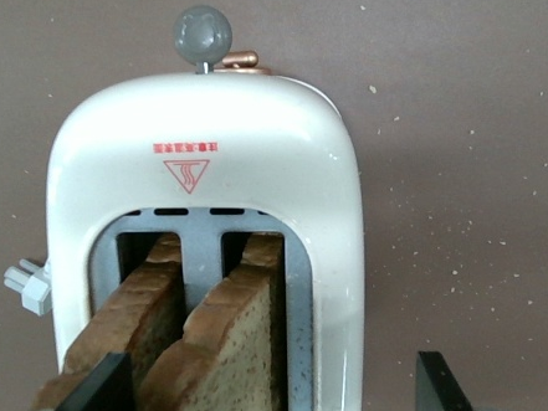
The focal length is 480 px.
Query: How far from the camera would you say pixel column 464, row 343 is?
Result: Pixel column 464, row 343 sits about 36.5 centimeters away.
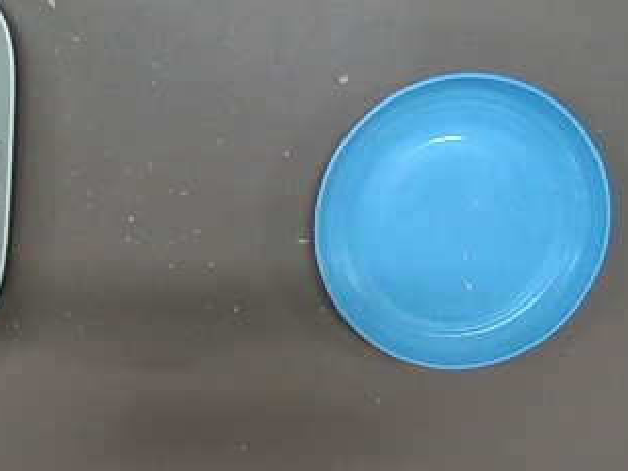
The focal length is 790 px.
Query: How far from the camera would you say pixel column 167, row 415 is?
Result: Pixel column 167, row 415 sits about 57.1 centimeters away.
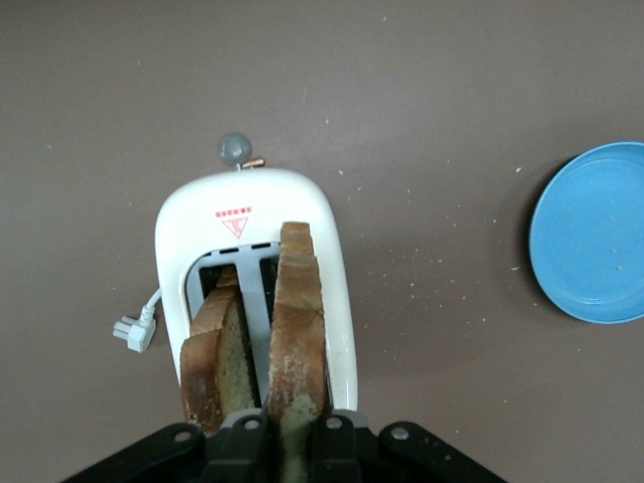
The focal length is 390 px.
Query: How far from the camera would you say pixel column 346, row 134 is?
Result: Pixel column 346, row 134 sits about 41.3 centimeters away.
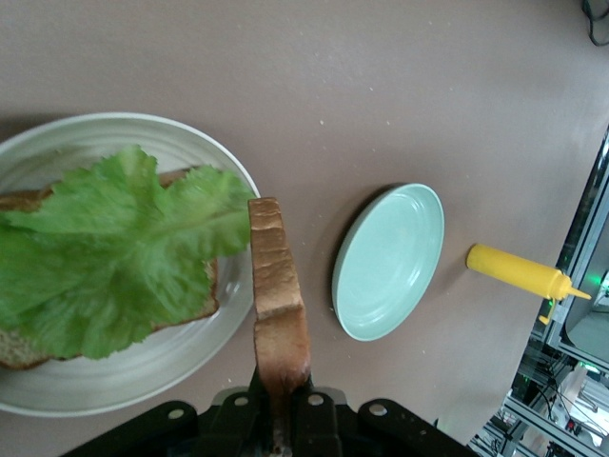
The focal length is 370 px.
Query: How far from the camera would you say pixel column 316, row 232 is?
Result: Pixel column 316, row 232 sits about 37.4 centimeters away.
